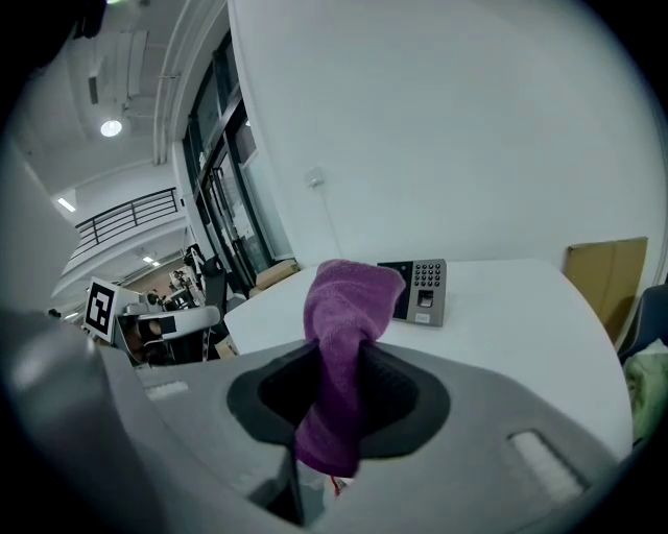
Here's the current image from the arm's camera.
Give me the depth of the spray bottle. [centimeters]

Not found

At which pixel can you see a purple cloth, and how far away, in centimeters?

350,304, 10.2 centimetres

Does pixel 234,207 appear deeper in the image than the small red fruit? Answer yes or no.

Not visible

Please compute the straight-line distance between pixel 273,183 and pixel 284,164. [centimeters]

14.9

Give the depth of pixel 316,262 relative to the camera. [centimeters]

102.3

